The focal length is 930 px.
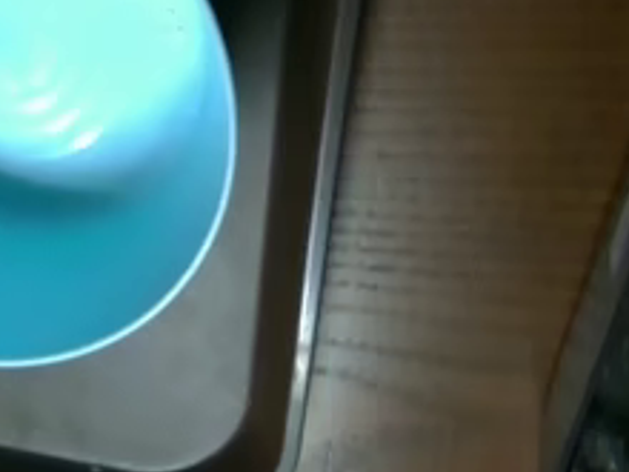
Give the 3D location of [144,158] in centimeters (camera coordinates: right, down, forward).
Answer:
(-4.0, -1.8, 21.8)

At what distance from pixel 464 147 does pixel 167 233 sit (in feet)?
0.232

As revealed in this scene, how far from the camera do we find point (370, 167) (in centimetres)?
22.6

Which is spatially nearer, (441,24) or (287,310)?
(441,24)

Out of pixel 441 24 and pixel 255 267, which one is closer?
pixel 441 24

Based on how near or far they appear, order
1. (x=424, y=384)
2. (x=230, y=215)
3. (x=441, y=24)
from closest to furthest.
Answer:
(x=441, y=24)
(x=230, y=215)
(x=424, y=384)

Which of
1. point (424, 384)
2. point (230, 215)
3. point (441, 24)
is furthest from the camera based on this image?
point (424, 384)

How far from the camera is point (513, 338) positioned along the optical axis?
24.6 centimetres

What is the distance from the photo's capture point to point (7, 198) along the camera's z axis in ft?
0.740

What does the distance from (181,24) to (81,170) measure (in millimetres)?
47

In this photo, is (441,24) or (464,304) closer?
(441,24)

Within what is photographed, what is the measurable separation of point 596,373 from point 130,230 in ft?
0.382

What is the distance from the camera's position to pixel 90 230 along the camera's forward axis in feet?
0.724

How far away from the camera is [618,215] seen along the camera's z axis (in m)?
0.227

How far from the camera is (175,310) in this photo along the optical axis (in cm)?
24.6

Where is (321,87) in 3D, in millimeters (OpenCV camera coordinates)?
(1, -34, 214)

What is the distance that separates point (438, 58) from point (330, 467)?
0.121 meters

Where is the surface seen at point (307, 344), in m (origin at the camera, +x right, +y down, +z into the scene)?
(-0.003, 0.027, 0.238)

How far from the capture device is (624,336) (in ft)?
0.788

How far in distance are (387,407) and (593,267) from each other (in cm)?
6.4

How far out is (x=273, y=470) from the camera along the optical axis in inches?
10.03

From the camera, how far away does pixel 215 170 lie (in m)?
0.181

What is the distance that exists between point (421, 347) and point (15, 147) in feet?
0.375
